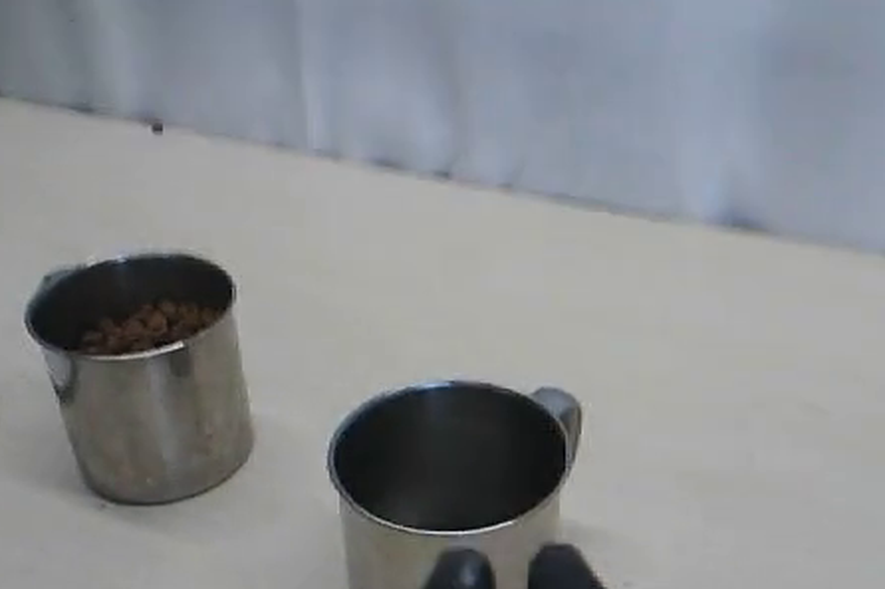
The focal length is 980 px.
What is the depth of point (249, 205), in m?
0.667
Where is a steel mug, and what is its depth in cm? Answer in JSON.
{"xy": [155, 419], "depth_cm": 40.1}
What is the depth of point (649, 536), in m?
0.420
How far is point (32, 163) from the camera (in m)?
0.713
